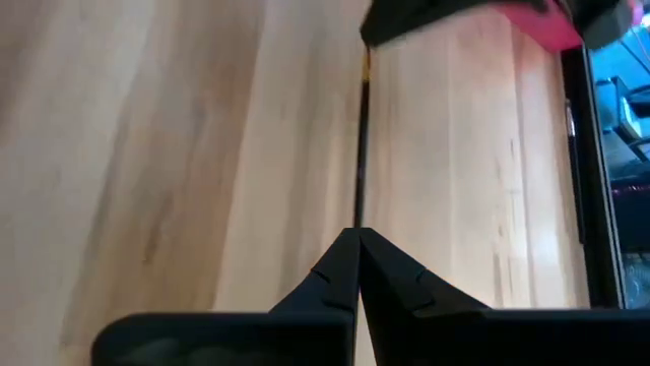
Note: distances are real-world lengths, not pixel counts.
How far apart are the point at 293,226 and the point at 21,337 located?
93 millimetres

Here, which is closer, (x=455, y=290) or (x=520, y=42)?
(x=455, y=290)

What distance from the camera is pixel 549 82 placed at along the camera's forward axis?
326 millimetres

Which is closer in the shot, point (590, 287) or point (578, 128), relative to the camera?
point (590, 287)

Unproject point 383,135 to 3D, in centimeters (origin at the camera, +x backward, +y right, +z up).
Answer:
(-18.7, 2.9, 2.7)

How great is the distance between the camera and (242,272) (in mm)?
132

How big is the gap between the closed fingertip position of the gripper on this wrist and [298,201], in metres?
0.050

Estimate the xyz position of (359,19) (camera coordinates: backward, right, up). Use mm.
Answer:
(-194, 16, 97)

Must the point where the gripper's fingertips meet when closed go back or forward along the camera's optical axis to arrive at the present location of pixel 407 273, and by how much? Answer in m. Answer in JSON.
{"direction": "back", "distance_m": 0.038}

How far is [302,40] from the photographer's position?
168 millimetres

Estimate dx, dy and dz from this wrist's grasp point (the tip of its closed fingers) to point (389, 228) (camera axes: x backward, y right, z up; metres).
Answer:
(-0.068, 0.020, -0.006)

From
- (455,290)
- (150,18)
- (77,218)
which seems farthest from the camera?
(150,18)

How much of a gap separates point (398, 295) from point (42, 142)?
11.9 cm

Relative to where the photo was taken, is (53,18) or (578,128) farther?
(578,128)

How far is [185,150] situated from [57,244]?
0.164 ft

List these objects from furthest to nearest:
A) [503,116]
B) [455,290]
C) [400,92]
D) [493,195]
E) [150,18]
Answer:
[503,116] → [493,195] → [400,92] → [150,18] → [455,290]

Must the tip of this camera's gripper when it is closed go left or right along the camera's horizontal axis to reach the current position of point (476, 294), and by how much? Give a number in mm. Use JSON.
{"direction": "right", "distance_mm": 81}

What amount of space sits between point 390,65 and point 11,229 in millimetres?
188

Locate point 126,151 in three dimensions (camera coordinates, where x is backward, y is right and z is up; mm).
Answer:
(-117, -74, 11)

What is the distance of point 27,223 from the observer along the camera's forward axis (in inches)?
3.91

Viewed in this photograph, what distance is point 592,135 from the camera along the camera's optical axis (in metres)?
0.315

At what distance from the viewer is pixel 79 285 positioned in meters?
0.103

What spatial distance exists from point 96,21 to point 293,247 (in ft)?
0.374

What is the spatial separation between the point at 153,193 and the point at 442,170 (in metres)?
0.163

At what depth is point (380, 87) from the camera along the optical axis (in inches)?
7.60

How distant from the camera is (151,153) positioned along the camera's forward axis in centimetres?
12.1

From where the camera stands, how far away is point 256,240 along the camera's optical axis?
0.450ft
